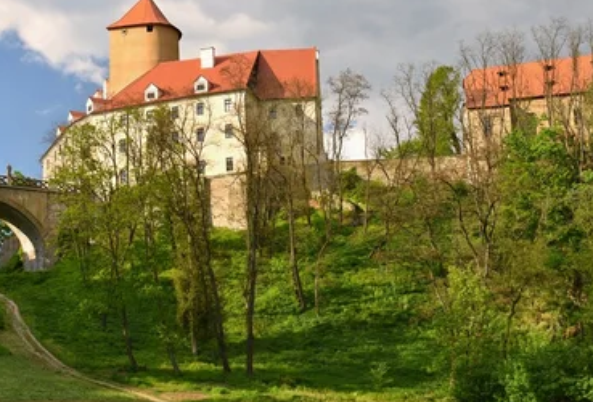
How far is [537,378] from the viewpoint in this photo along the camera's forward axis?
116ft

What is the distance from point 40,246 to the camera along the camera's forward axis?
72.4 meters

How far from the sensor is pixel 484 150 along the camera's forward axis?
201ft

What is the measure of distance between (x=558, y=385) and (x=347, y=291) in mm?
25919

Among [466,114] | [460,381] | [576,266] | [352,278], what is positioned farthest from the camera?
[466,114]

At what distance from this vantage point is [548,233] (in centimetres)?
5465

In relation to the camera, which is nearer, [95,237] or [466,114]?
[95,237]

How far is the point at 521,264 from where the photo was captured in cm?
4296

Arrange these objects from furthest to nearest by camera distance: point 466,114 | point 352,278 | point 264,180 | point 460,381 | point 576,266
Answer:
1. point 466,114
2. point 352,278
3. point 264,180
4. point 576,266
5. point 460,381

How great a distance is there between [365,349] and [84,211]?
17734 millimetres

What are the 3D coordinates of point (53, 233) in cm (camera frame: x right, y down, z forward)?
(-1903, 259, 7027)

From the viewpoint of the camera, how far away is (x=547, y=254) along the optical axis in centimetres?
4575

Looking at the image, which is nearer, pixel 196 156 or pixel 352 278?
pixel 196 156

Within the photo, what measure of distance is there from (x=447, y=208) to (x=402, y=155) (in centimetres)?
594

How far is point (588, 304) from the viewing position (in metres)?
39.6

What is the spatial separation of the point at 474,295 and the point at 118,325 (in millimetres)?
25436

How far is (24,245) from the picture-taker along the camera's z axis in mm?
74120

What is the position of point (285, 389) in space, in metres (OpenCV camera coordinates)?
(-0.55, 9.00, 43.51)

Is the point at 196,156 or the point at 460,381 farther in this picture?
the point at 196,156

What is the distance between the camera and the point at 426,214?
60.5 m

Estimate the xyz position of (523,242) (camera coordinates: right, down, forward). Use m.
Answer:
(11.49, 2.07, 46.47)

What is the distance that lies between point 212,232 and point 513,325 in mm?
32984

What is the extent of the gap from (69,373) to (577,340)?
24297 mm
